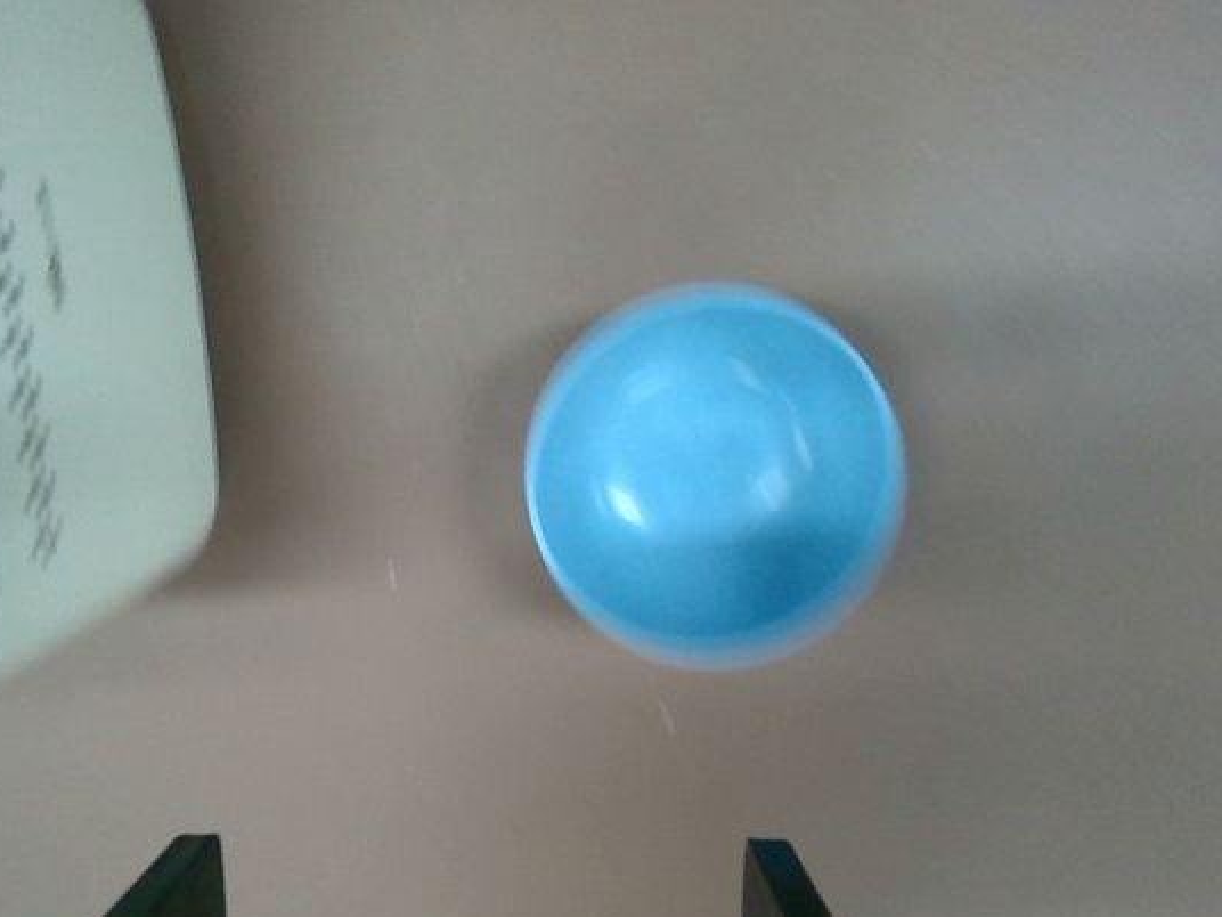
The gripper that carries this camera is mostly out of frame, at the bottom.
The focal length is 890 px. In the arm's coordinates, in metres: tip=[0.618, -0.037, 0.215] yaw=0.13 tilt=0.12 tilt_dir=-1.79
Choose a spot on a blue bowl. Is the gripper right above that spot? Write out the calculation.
Blue bowl: at (717, 468)
Where the gripper would land: (536, 593)
Gap right in the picture ≈ 0.075 m
Gap up in the picture ≈ 0.056 m
Picture right, in the arm's axes = (cos(yaw), sin(yaw)) = (cos(0.13), sin(0.13)) = (0.992, 0.130)
Picture up, in the arm's axes = (-sin(yaw), cos(yaw)) = (-0.130, 0.992)
Move = gap right × picture right + gap up × picture up = 0.075 × (0.992, 0.130) + 0.056 × (-0.130, 0.992) = (0.067, 0.065) m
Goal = tip + move = (0.618, -0.037) + (0.067, 0.065) = (0.685, 0.028) m
Length of the move = √(0.067² + 0.065²) = 0.093 m
Lined up (within 0.02 m)? 0.093 ≥ 0.02, so no
